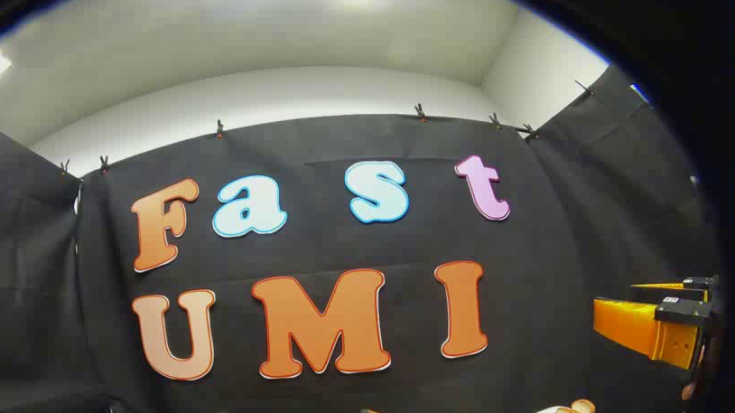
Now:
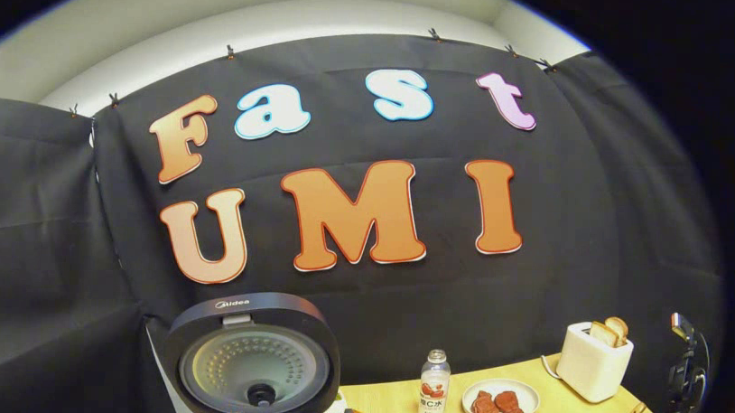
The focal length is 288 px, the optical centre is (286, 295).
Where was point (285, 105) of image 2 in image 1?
[264, 201]
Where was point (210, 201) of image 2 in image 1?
[182, 300]
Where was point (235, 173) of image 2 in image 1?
[208, 271]
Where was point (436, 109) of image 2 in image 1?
[411, 207]
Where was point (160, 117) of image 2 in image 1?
[143, 195]
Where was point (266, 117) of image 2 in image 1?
[244, 213]
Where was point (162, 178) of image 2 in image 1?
[137, 266]
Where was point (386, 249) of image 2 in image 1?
[351, 360]
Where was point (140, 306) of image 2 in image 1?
[106, 388]
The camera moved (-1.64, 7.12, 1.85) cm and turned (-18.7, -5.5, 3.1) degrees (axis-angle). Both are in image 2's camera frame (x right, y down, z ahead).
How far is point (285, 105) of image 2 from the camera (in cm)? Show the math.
Match in image 1: (264, 201)
Lens distortion: too large to triangulate
Depth by eye: about 70.9 cm
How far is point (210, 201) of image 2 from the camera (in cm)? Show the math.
Match in image 1: (182, 300)
Lens distortion: too large to triangulate
Depth by eye: about 85.0 cm
